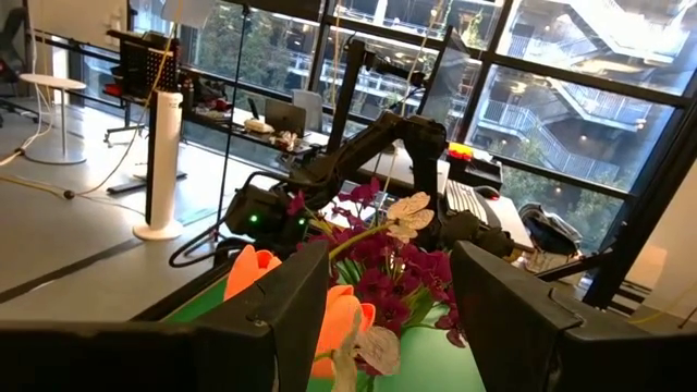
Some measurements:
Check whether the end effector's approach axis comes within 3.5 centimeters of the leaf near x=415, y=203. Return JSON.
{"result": true}
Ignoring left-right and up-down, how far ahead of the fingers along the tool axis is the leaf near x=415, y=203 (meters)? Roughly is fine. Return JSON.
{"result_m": 0.07}
